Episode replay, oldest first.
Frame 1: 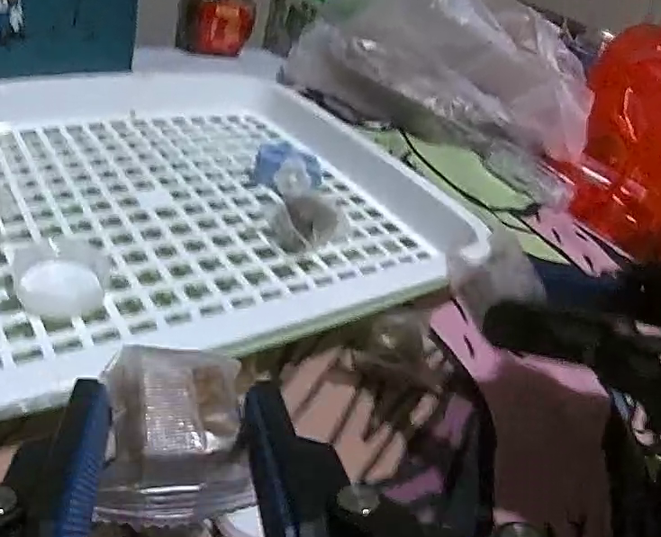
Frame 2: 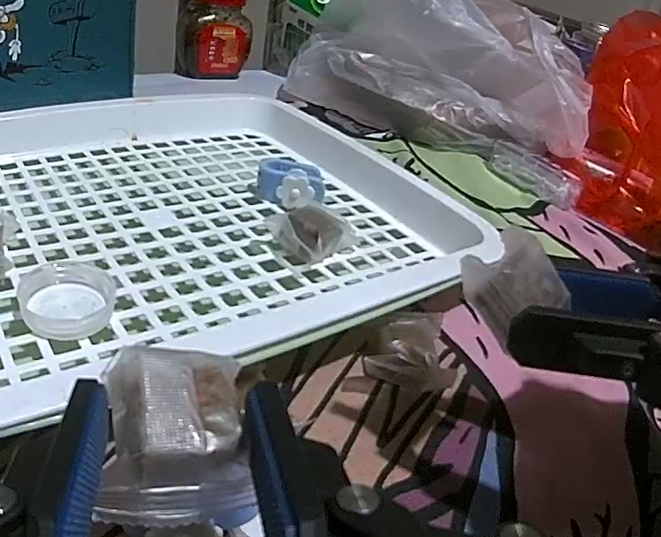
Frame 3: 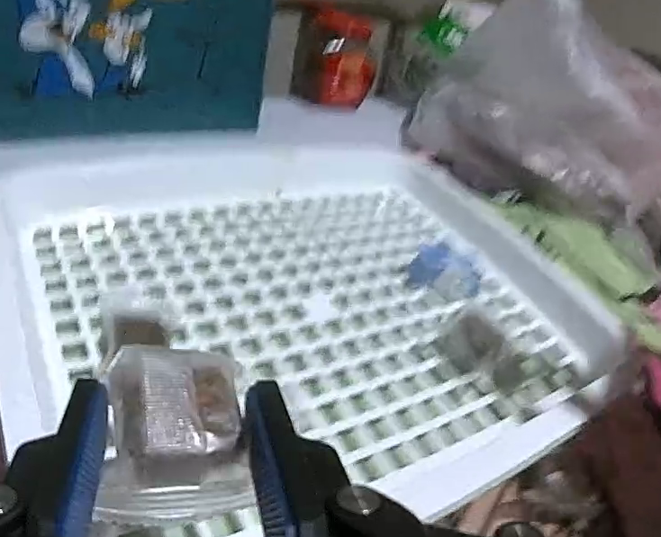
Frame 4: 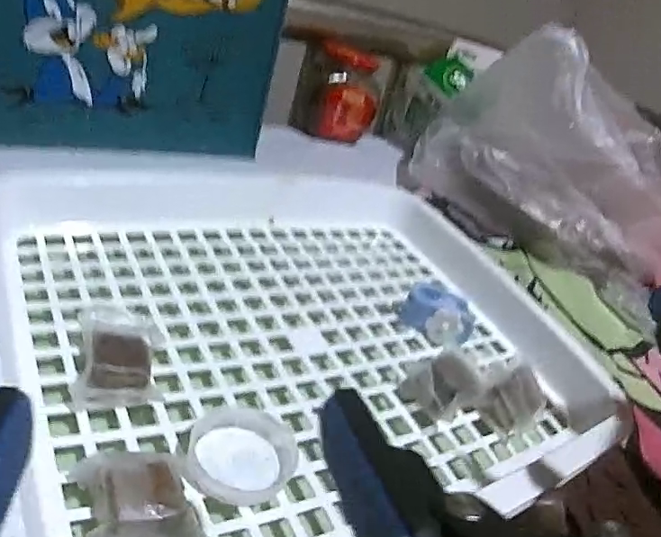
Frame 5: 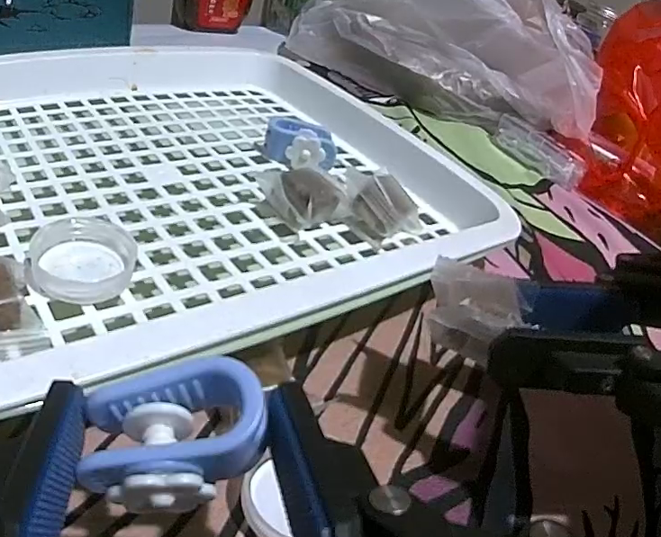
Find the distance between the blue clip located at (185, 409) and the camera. Roughly 11.1 centimeters.
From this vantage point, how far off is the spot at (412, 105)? Close to 50.8 centimeters.
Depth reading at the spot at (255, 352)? Approximately 18.4 centimeters.
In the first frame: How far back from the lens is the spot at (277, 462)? Depth: 9.2 centimeters.
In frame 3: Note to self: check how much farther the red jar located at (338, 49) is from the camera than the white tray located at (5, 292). Roughly 36.0 centimeters.
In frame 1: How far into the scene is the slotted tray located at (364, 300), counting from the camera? It's roughly 22.4 centimeters from the lens.
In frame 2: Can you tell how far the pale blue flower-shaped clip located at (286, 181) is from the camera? 32.2 centimeters, roughly.
